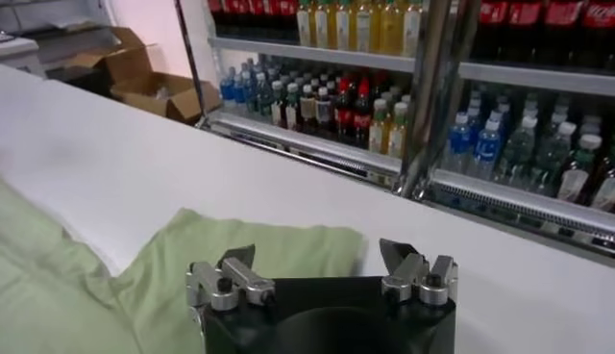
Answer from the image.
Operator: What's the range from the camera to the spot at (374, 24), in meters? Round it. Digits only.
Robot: 0.93
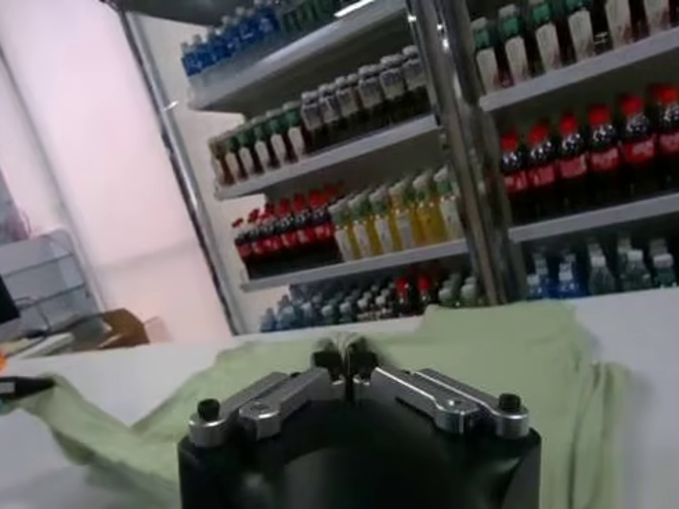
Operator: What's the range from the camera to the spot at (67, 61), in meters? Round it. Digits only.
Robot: 2.62
